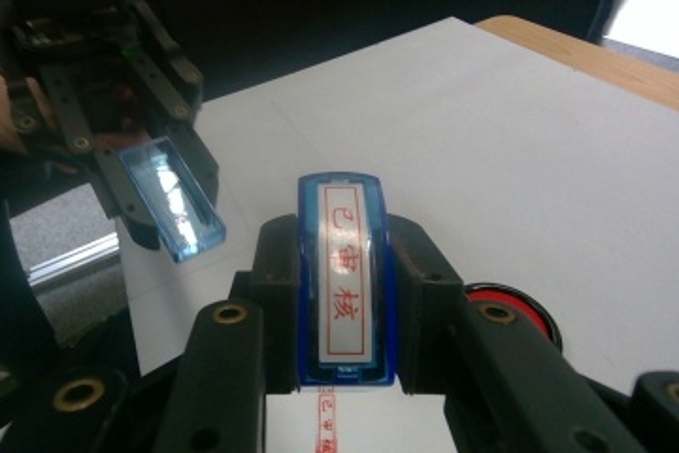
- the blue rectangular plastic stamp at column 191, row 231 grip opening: 2 cm.
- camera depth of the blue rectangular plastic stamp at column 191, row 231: 16 cm.
